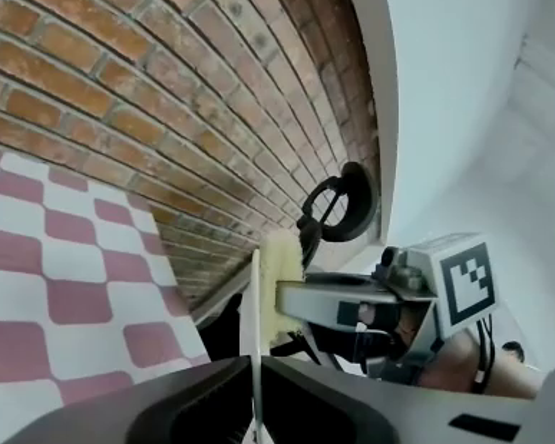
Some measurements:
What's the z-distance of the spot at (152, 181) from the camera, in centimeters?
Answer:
The spot at (152, 181) sits about 47.5 centimeters away.
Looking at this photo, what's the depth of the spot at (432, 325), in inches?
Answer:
Approximately 5.5 inches.
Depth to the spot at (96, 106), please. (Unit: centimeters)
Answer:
That's 29.6 centimeters.
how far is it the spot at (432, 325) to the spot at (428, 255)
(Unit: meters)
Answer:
Around 0.055 meters.
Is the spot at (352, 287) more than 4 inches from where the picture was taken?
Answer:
Yes
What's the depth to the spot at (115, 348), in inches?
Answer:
7.6 inches.
